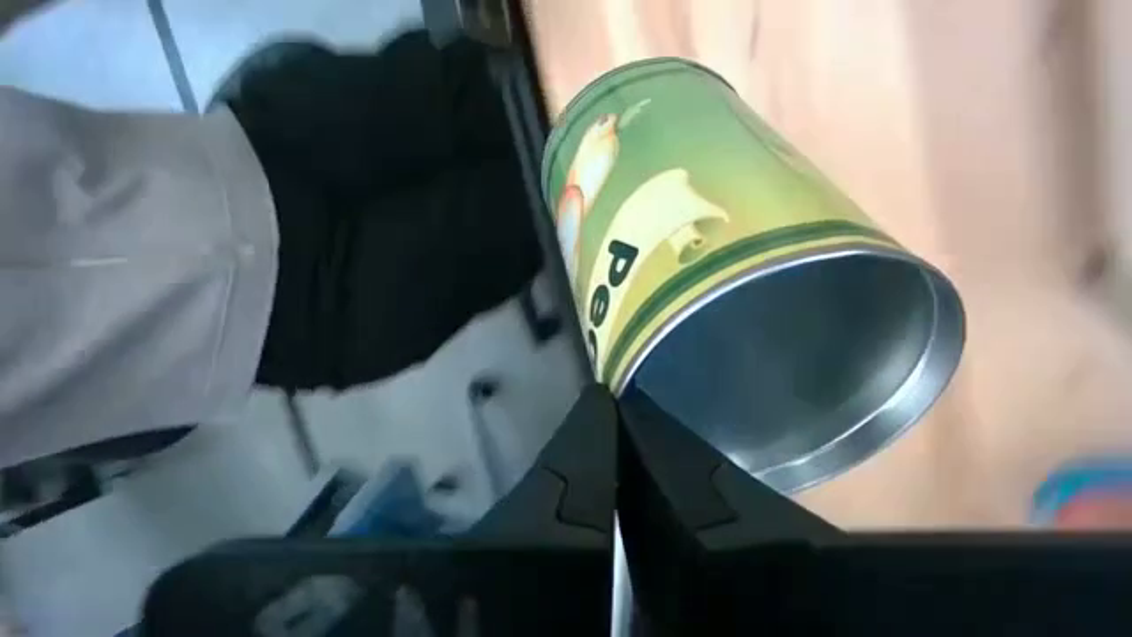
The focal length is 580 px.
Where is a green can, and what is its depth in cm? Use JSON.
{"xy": [764, 312], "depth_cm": 13.2}
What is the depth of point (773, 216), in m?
0.10
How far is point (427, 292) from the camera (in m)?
0.63
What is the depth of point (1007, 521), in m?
0.29
